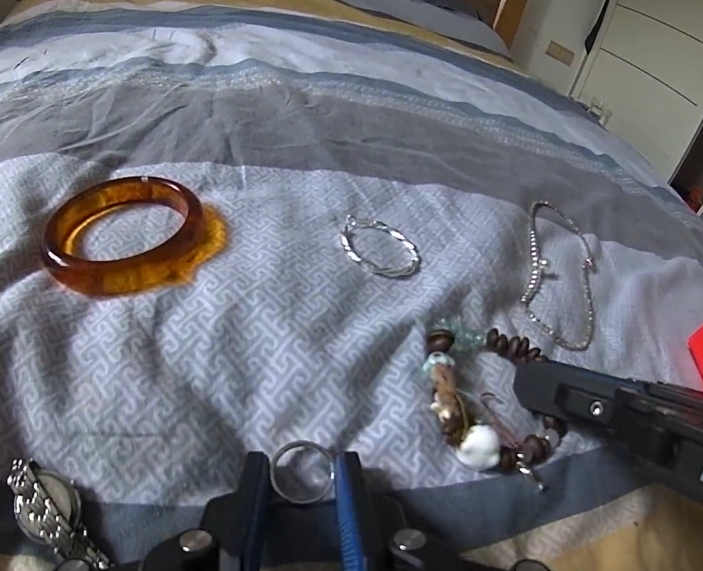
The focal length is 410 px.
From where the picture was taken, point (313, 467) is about 111 mm away.
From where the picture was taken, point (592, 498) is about 124 mm away.
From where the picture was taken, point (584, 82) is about 1668 mm away.
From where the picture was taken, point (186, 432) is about 106 mm away.
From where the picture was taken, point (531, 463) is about 125 mm away.
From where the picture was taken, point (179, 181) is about 195 mm away.
